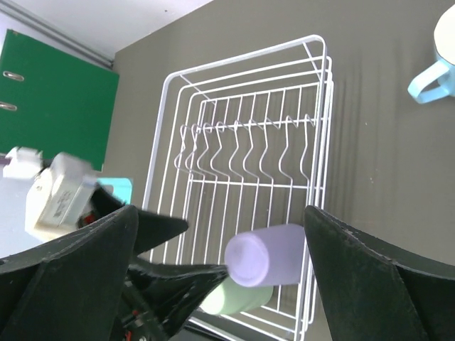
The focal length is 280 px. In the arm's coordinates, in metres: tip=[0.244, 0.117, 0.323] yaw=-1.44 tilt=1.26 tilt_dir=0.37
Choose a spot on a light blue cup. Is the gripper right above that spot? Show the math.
Light blue cup: at (441, 71)
Going straight down, the gripper lands at: (352, 240)
Gap right in the picture ≈ 0.130 m
Gap up in the picture ≈ 0.157 m
Picture right, in the arm's axes = (cos(yaw), sin(yaw)) = (cos(-1.44), sin(-1.44)) = (0.130, -0.991)
Picture up, in the arm's axes = (-sin(yaw), cos(yaw)) = (0.991, 0.130)
Move = gap right × picture right + gap up × picture up = 0.130 × (0.130, -0.991) + 0.157 × (0.991, 0.130) = (0.172, -0.108) m
Goal = tip + move = (0.244, 0.117) + (0.172, -0.108) = (0.416, 0.009) m
Distance to move = √(0.172² + (-0.108)²) = 0.203 m
Lined up (within 0.02 m)? 0.203 ≥ 0.02, so no
